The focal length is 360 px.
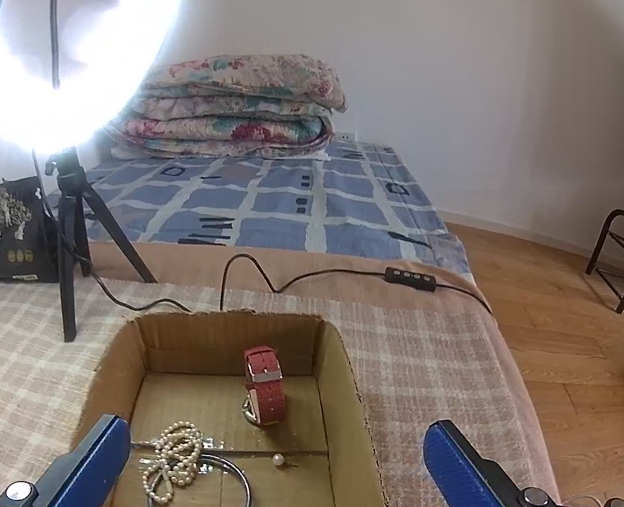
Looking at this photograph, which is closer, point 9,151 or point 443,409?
point 443,409

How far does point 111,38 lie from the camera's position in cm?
20.9

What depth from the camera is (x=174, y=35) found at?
3.989 ft

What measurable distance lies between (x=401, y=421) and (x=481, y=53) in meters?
1.519

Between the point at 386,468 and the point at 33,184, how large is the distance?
0.487 metres

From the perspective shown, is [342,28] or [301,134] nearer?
[301,134]

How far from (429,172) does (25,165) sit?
1478mm

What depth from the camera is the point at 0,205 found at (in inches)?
13.43

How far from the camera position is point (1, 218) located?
1.143 ft

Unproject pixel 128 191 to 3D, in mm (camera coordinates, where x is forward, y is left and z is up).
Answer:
(734, 412, 157)

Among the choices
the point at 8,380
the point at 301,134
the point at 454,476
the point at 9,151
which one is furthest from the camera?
the point at 301,134

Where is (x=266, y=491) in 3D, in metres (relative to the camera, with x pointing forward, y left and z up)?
(0.195, 0.027, -0.155)

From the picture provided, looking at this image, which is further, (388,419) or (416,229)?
(416,229)

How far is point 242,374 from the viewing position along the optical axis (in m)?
0.284

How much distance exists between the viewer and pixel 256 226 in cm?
59.5

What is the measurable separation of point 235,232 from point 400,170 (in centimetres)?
67.6

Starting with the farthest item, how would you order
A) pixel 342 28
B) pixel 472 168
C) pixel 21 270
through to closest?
pixel 472 168, pixel 342 28, pixel 21 270

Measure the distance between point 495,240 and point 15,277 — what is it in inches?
65.90

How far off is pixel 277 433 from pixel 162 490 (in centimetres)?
9.5

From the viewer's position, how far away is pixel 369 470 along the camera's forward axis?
0.168 m

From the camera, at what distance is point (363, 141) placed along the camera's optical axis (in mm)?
1440

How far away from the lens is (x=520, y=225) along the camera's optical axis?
5.070 feet

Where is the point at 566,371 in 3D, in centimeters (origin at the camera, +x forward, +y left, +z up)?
(78.3, -74.0, -29.2)
